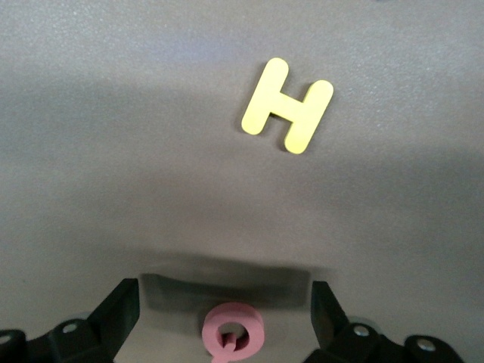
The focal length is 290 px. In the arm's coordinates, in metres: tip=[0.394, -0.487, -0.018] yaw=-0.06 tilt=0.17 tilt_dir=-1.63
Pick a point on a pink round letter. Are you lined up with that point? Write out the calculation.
Pink round letter: pixel (234, 333)
Where the gripper would land: (225, 295)
Gap right in the picture ≈ 0.005 m
Gap up in the picture ≈ -0.018 m
Picture right, in the arm's axes = (cos(yaw), sin(yaw)) = (cos(-0.06), sin(-0.06)) = (0.998, -0.060)
Picture up, in the arm's axes = (-sin(yaw), cos(yaw)) = (0.060, 0.998)
Move = gap right × picture right + gap up × picture up = 0.005 × (0.998, -0.060) + (-0.018) × (0.060, 0.998) = (0.004, -0.018) m
Target = tip + move = (0.394, -0.487) + (0.004, -0.018) = (0.398, -0.505) m
Length of the move = √(0.004² + (-0.018)²) = 0.018 m
Lined up (within 0.02 m)? 0.018 < 0.02, so yes
